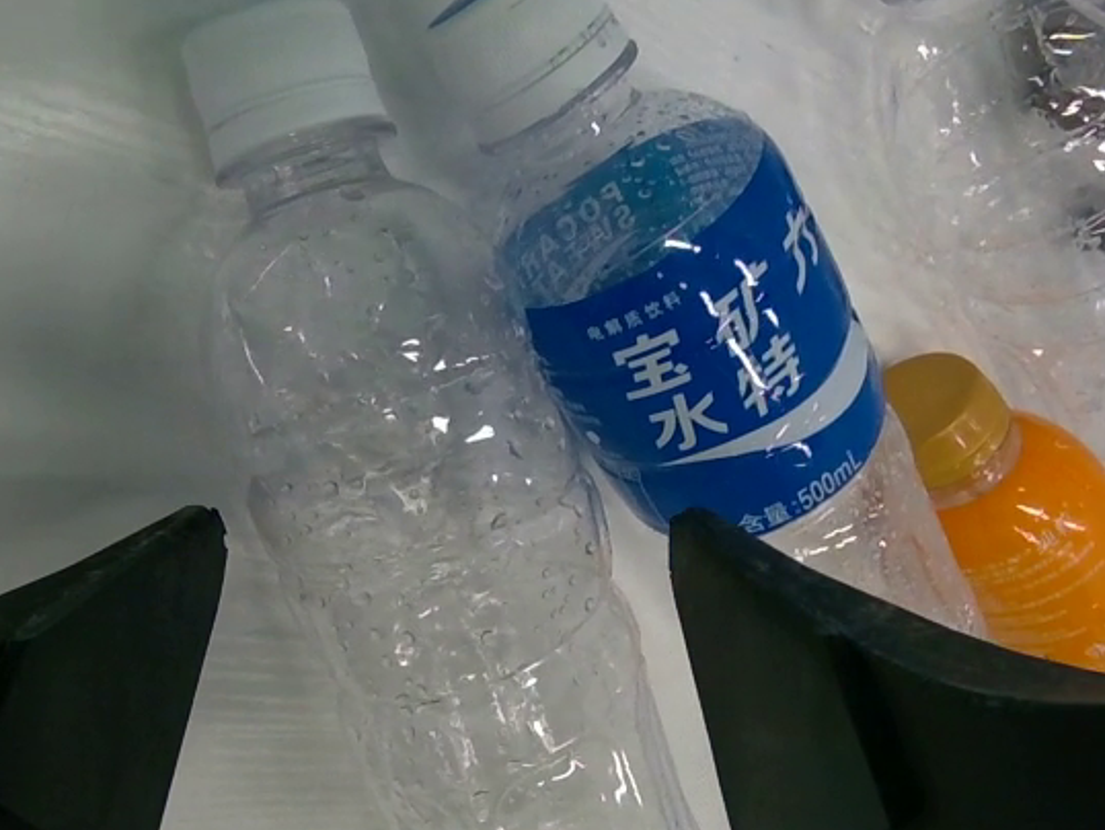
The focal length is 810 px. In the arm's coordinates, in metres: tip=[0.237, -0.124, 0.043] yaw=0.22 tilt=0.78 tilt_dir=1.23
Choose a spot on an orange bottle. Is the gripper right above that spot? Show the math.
Orange bottle: at (1032, 508)
Spot straight below the gripper: (446, 524)
Error right in the picture ~ 0.178 m
Error up in the picture ~ -0.024 m
Picture right, in the arm's axes = (cos(yaw), sin(yaw)) = (cos(0.22), sin(0.22)) = (0.976, 0.218)
Picture up, in the arm's axes = (-sin(yaw), cos(yaw)) = (-0.218, 0.976)
Move = error right * picture right + error up * picture up = 0.178 * (0.976, 0.218) + (-0.024) * (-0.218, 0.976) = (0.179, 0.015) m
Target = tip + move = (0.237, -0.124) + (0.179, 0.015) = (0.416, -0.109) m
Length of the move = sqrt(0.179**2 + 0.015**2) = 0.180 m
Lined up (within 0.02 m)? 0.180 >= 0.02, so no
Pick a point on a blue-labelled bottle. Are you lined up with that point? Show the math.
Blue-labelled bottle: at (670, 272)
Spot straight below the gripper: (446, 524)
Error right in the picture ~ 0.031 m
Error up in the picture ~ 0.046 m
Picture right, in the arm's axes = (cos(yaw), sin(yaw)) = (cos(0.22), sin(0.22)) = (0.976, 0.218)
Picture up, in the arm's axes = (-sin(yaw), cos(yaw)) = (-0.218, 0.976)
Move = error right * picture right + error up * picture up = 0.031 * (0.976, 0.218) + 0.046 * (-0.218, 0.976) = (0.020, 0.052) m
Target = tip + move = (0.237, -0.124) + (0.020, 0.052) = (0.257, -0.072) m
Length of the move = sqrt(0.020**2 + 0.052**2) = 0.056 m
Lined up (within 0.02 m)? 0.056 >= 0.02, so no
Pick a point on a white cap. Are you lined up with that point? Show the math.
White cap: at (520, 46)
Spot straight below the gripper: (446, 524)
Error right in the picture ~ 0.011 m
Error up in the picture ~ 0.082 m
Picture right, in the arm's axes = (cos(yaw), sin(yaw)) = (cos(0.22), sin(0.22)) = (0.976, 0.218)
Picture up, in the arm's axes = (-sin(yaw), cos(yaw)) = (-0.218, 0.976)
Move = error right * picture right + error up * picture up = 0.011 * (0.976, 0.218) + 0.082 * (-0.218, 0.976) = (-0.007, 0.082) m
Target = tip + move = (0.237, -0.124) + (-0.007, 0.082) = (0.230, -0.042) m
Length of the move = sqrt((-0.007)**2 + 0.082**2) = 0.082 m
Lined up (within 0.02 m)? 0.082 >= 0.02, so no
